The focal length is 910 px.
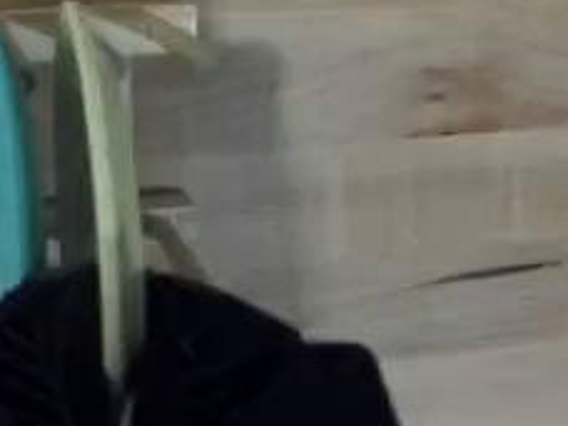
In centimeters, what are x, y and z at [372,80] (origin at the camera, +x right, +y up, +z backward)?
(3.0, 4.7, -33.6)

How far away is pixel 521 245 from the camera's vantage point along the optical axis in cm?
38.2

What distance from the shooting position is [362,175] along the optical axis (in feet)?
1.139

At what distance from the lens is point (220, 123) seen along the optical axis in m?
0.321

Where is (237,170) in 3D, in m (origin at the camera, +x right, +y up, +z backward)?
(-0.017, 0.015, -0.329)

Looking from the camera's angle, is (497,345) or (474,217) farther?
(497,345)

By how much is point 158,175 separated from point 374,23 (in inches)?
3.61

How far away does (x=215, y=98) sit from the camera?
317 millimetres

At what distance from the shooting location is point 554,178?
0.376 metres

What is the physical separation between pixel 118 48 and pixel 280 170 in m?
0.079

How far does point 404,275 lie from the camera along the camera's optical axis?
0.368 metres

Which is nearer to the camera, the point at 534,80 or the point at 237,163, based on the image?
the point at 237,163

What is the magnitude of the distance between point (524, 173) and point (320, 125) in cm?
8.7

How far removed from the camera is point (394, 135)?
1.136ft

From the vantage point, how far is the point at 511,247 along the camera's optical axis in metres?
0.381

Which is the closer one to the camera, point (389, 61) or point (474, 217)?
point (389, 61)

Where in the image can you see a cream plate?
(100, 160)

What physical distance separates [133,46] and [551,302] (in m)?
0.209
